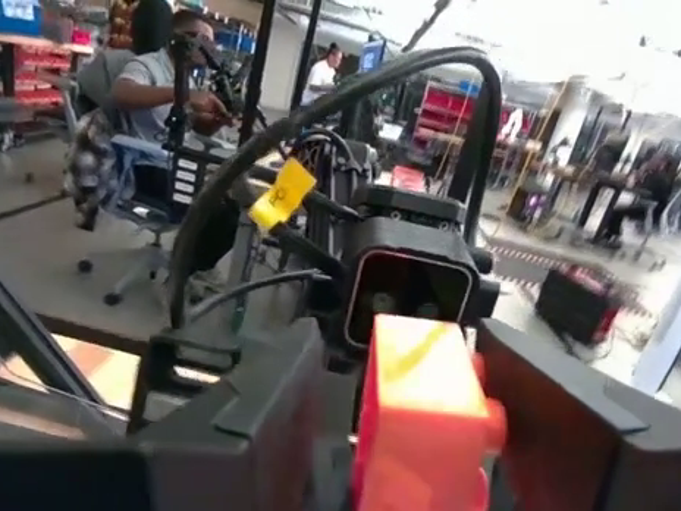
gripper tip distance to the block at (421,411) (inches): 1.2
